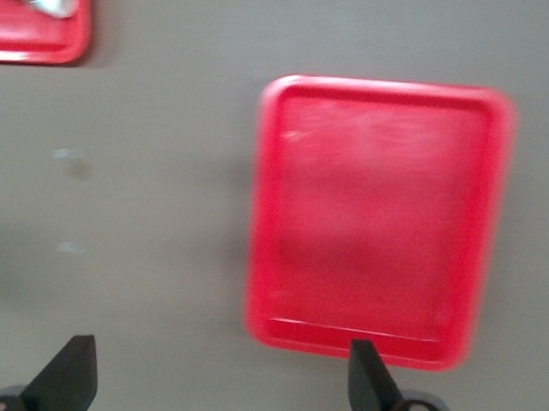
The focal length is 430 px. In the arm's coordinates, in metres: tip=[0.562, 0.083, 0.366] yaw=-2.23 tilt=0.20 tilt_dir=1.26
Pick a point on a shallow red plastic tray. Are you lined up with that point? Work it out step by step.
Shallow red plastic tray: pixel (381, 173)
Where the gripper would land: (298, 185)
Error right in the image ≈ 0.097 m
Error up in the image ≈ 0.016 m
Image right, in the arm's axes = (cos(yaw), sin(yaw)) = (cos(-2.23), sin(-2.23)) = (-0.612, -0.790)
Image up, in the arm's axes = (-sin(yaw), cos(yaw)) = (0.790, -0.612)
Move = error right × image right + error up × image up = 0.097 × (-0.612, -0.790) + 0.016 × (0.790, -0.612) = (-0.047, -0.086) m
Goal = tip + move = (0.562, 0.083) + (-0.047, -0.086) = (0.515, -0.003) m
Length of the move = √((-0.047)² + (-0.086)²) = 0.098 m
Lined up (within 0.02 m)? 0.098 ≥ 0.02, so no
